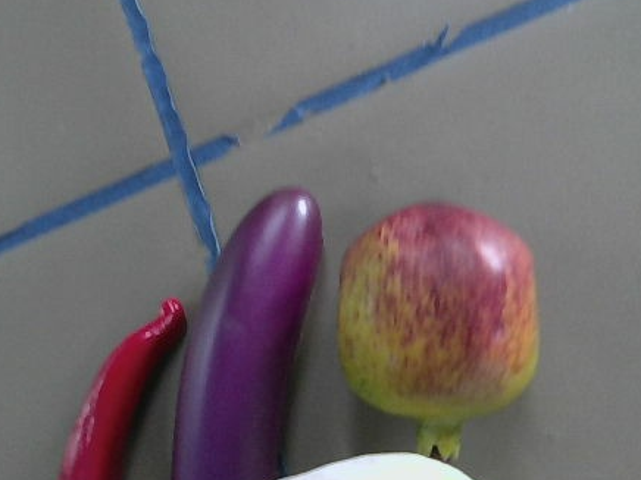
Query: Give me the depth of the surface at (340, 185). [centimeters]
Result: 30.5 cm
Query: What depth would a depth sensor at the camera report for the surface at (603, 103)? [centimeters]
Result: 28.7 cm
Query: I'm checking: the surface at (462, 132) further than 60 cm from the camera? Reply YES or NO.
Result: NO
Query: How far apart are the surface at (418, 262) and the surface at (603, 103) in real space, point to point? [centimeters]
Result: 12.7 cm
Query: What's the distance to the surface at (313, 194) from the camera position? [centimeters]
Result: 30.6 cm
Query: Tell me the distance from the viewpoint to the surface at (418, 262). [centimeters]
Result: 22.1 cm
Query: What's the distance from my viewpoint to the surface at (155, 341)? [centimeters]
Result: 29.6 cm
